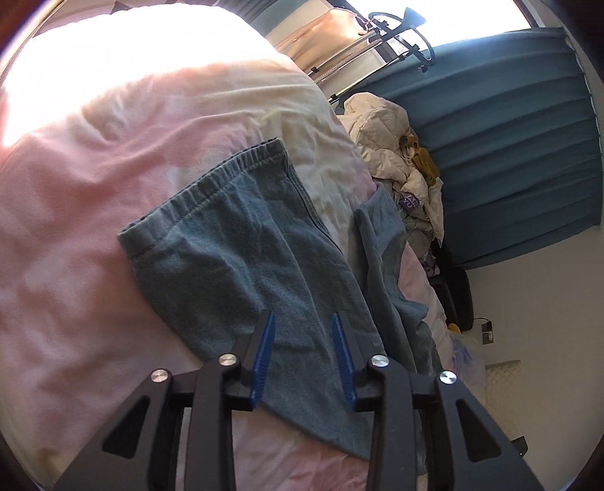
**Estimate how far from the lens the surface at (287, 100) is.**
Roughly 28.7 cm.

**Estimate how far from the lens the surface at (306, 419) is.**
Roughly 20.8 cm.

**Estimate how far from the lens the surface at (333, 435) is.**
Roughly 23.0 cm.

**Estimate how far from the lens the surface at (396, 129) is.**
Roughly 94.2 cm.

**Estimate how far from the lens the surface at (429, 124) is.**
Roughly 107.3 cm.

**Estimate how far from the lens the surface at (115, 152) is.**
Roughly 12.5 cm.

